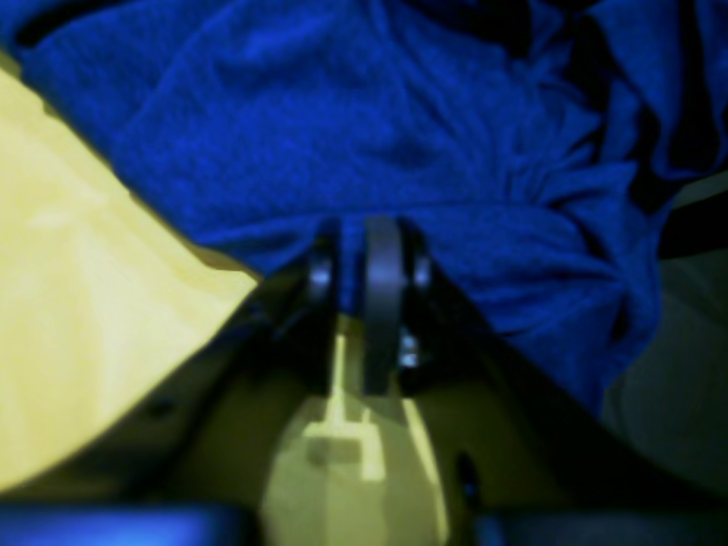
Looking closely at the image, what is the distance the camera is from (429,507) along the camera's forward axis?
13.8 cm

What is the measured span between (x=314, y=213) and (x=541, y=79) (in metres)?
0.109

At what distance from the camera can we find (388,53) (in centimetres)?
14.1

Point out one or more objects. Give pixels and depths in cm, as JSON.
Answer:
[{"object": "T-shirt", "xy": [362, 137], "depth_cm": 13.9}]

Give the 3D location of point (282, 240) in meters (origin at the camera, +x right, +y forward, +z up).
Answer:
(-0.026, 0.133, 0.010)

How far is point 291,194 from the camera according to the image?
0.133 metres

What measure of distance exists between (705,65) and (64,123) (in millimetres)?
246

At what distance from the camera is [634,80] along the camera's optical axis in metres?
0.156

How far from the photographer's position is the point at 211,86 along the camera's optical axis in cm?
13.0

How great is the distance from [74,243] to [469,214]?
13.0 cm

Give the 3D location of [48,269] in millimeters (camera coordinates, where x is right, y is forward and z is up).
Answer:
(-99, 130, 1)

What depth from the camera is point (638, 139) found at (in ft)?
0.541

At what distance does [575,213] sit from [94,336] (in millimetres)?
170

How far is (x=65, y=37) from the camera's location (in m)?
0.121

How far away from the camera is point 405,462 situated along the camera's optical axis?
0.139 m
